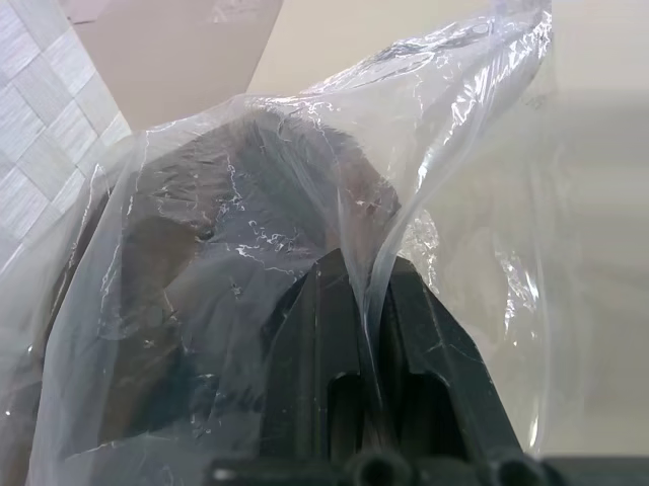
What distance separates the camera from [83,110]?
259mm

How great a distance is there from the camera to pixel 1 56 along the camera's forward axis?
0.204 metres

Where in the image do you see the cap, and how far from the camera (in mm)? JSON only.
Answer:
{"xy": [222, 232], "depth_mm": 131}

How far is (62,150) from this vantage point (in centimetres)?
24.5

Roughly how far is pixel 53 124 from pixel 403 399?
0.870 feet

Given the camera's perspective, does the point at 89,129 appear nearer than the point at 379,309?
No

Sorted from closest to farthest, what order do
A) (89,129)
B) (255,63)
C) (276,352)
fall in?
(276,352)
(89,129)
(255,63)

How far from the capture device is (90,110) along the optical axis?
265 mm

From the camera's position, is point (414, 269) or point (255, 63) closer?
point (414, 269)

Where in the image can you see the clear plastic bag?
(446, 131)

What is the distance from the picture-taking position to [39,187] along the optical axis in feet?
0.755

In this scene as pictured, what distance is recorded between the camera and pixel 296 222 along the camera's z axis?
0.380ft

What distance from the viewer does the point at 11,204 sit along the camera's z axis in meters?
0.214

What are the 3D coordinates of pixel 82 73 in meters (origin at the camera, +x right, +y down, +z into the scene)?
(-0.157, -0.112, 0.256)

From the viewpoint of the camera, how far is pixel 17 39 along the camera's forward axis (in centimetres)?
21.1

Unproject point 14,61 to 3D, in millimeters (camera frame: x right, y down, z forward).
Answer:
(-166, -98, 210)

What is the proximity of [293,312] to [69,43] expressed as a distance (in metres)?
0.269
